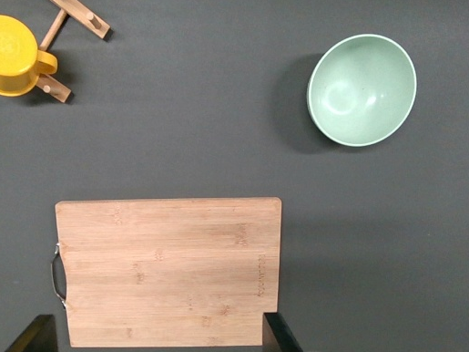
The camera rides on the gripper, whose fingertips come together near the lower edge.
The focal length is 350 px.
Operator: Is the gripper pointing at the wooden cutting board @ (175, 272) tightly enough, meaning within 0.03 metres?
A. No B. Yes
Robot: A. No
Operator: how far do the fingers have to go forward to get to the wooden cutting board
A. 0.755 metres B. 0.087 metres C. 0.368 metres D. 0.179 metres
Robot: C. 0.368 metres
